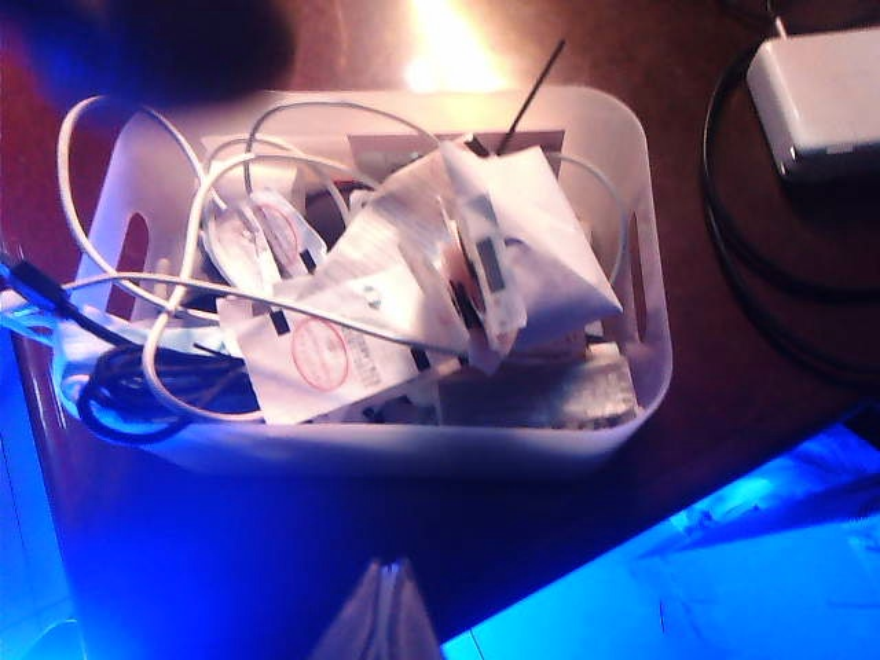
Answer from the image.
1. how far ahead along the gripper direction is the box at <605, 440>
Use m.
Roughly 0.11 m.
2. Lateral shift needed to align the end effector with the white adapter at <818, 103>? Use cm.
Approximately 20 cm to the right.
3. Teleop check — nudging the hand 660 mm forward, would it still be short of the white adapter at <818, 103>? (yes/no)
no
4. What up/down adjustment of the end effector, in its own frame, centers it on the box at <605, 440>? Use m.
The gripper should go 0.07 m down.
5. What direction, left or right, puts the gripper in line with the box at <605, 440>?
Right, as far as I can tell.
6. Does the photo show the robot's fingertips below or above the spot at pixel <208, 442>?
In the photo, the robot's fingertips are below the spot at pixel <208, 442>.
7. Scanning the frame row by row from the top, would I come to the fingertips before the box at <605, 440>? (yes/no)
No.
